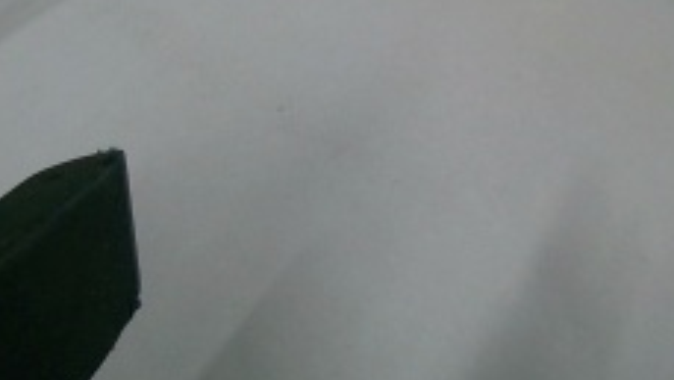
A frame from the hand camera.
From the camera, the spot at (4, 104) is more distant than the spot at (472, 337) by 21 millimeters.
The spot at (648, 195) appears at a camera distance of 145 millimeters.
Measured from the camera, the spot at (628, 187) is 146 millimeters away.
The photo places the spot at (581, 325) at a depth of 128 millimeters.
